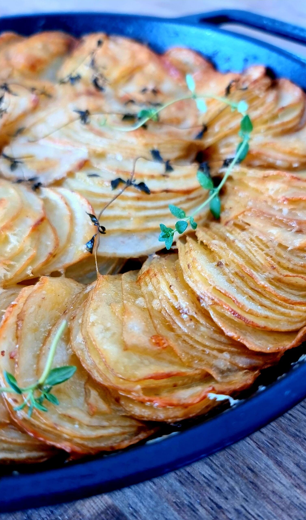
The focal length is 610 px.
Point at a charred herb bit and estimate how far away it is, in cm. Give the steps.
Position in the image: (130, 183)
Edge pixels: (110, 181), (149, 189)
Size in pixels = √((149 − 110)² + (189 − 181)²) = 40 px
Real size ≈ 1.6 cm
Distance = focal length × real size ÷ size in pixels = 610 × 1.6 ÷ 40 = 24.4 cm
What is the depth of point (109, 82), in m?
0.294
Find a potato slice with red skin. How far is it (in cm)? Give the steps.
Position in the image: (76, 232)
Edge pixels: (62, 271), (81, 196)
Size in pixels = √((81 − 62)² + (271 − 196)²) = 77 px
Real size ≈ 3.0 cm
Distance = focal length × real size ÷ size in pixels = 610 × 3.0 ÷ 77 = 23.8 cm
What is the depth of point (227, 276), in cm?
21.3
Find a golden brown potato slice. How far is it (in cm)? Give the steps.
Position in the image: (145, 350)
Edge pixels: (78, 310), (214, 402)
Size in pixels = √((214 − 78)² + (402 − 310)²) = 164 px
Real size ≈ 5.3 cm
Distance = focal length × real size ÷ size in pixels = 610 × 5.3 ÷ 164 = 19.7 cm
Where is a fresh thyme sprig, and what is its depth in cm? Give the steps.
Position in the image: (207, 176)
Edge pixels: (168, 249), (242, 101)
Size in pixels = √((242 − 168)² + (249 − 101)²) = 165 px
Real size ≈ 6.5 cm
Distance = focal length × real size ÷ size in pixels = 610 × 6.5 ÷ 165 = 24.0 cm
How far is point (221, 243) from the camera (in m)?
0.223
